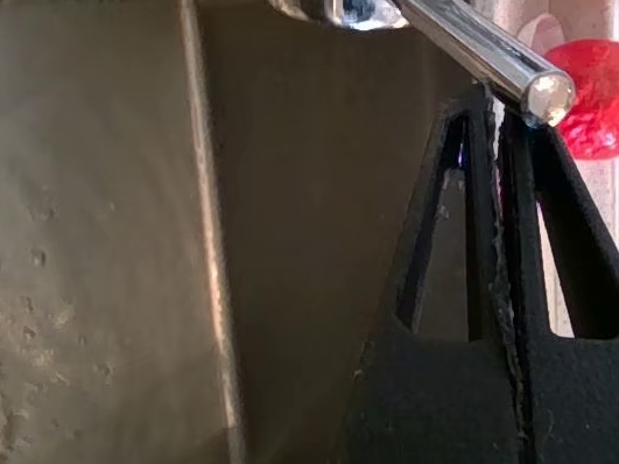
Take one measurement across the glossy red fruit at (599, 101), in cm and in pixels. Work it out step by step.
True size: about 7.6 cm
Edge pixels: (590, 40), (609, 157)
Size in pixels = sqrt((609 - 590)^2 + (157 - 40)^2) = 119 px
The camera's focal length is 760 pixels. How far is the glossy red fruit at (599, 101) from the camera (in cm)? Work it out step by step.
Distance = focal length * true size / size in pixels = 760 * 7.6 / 119 = 48.5 cm
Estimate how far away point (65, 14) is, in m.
0.450
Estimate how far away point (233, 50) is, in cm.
52.8
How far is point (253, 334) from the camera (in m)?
0.557
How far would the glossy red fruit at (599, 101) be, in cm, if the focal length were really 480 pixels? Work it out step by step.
Distance = focal length * true size / size in pixels = 480 * 7.6 / 119 = 30.7 cm
